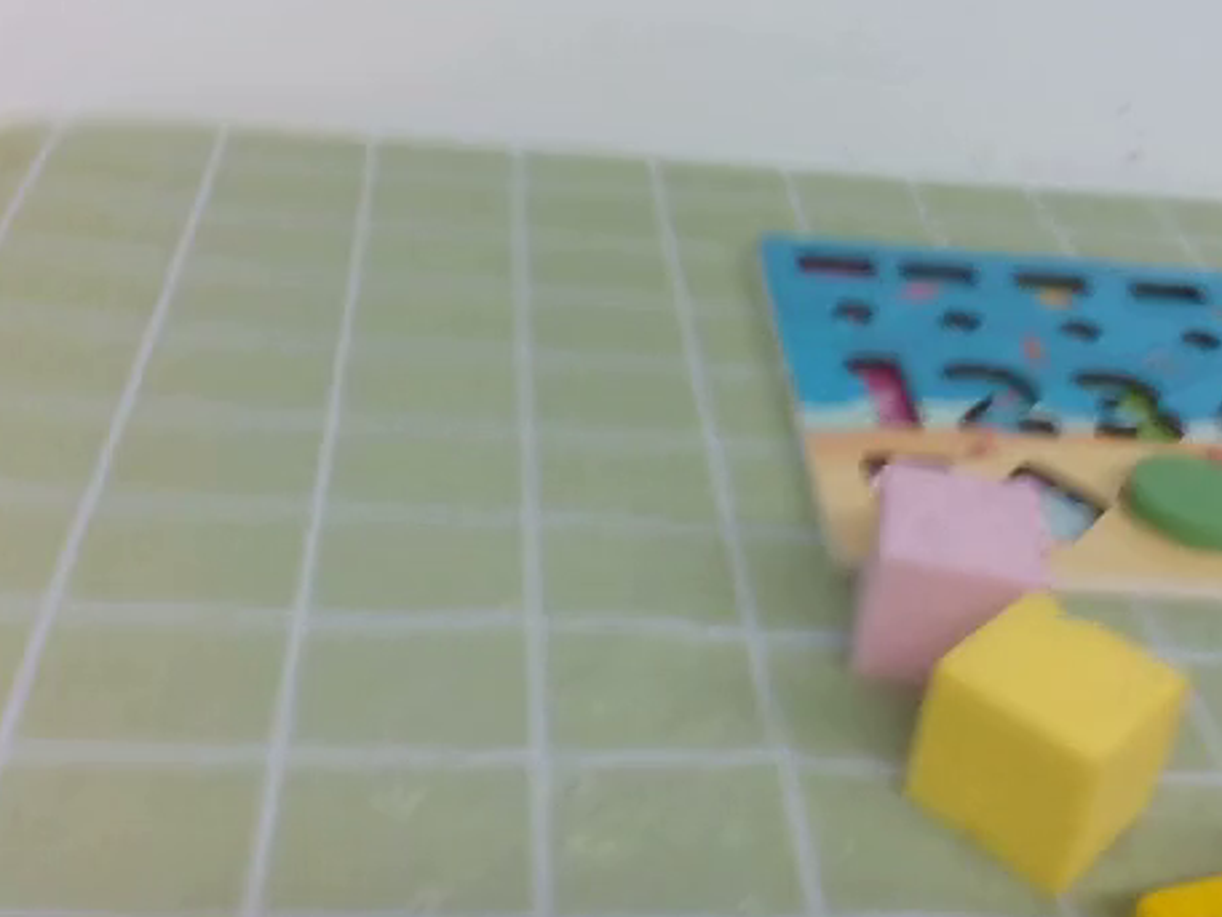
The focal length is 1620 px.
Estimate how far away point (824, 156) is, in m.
0.647
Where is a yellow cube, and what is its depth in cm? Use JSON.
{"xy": [1052, 715], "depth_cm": 30.7}
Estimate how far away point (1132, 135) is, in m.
0.665
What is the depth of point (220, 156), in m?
0.568
